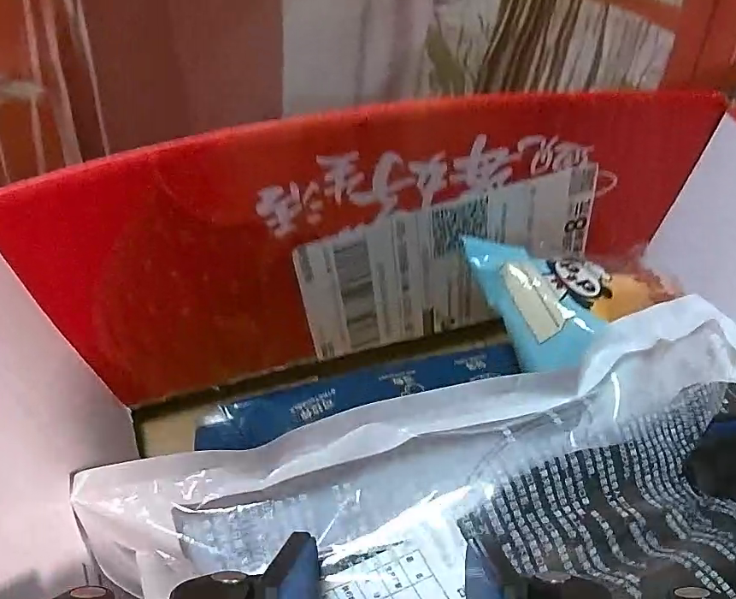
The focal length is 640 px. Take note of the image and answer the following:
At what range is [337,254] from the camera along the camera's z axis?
0.22 meters

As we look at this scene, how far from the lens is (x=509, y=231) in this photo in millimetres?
246

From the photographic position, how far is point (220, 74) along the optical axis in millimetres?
331

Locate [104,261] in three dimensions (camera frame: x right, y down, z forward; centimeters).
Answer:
(-8.2, -1.4, 18.9)

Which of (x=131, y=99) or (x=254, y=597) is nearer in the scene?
(x=254, y=597)

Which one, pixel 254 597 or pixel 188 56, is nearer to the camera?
pixel 254 597

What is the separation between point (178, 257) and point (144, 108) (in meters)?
0.17

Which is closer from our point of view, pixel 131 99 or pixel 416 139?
pixel 416 139

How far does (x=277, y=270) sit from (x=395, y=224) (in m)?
0.04

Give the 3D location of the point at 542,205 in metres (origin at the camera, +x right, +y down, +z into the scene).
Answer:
(0.068, -0.038, 0.243)

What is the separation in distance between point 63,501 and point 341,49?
0.29 meters

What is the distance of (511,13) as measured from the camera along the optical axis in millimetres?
368

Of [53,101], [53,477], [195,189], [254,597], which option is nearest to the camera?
[254,597]

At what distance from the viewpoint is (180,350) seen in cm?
22.8

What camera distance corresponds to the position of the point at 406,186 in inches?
8.41

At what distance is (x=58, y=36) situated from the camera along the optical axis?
27.4 cm

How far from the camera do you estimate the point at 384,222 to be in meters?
0.22

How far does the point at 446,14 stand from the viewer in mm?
359

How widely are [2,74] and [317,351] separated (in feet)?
0.72

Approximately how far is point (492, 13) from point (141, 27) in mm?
207

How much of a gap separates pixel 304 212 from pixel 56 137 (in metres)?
0.19

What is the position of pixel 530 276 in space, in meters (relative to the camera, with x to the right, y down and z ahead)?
(0.058, -0.009, 0.224)

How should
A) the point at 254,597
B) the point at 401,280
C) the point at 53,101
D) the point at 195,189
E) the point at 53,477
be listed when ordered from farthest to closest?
the point at 53,101
the point at 401,280
the point at 195,189
the point at 53,477
the point at 254,597
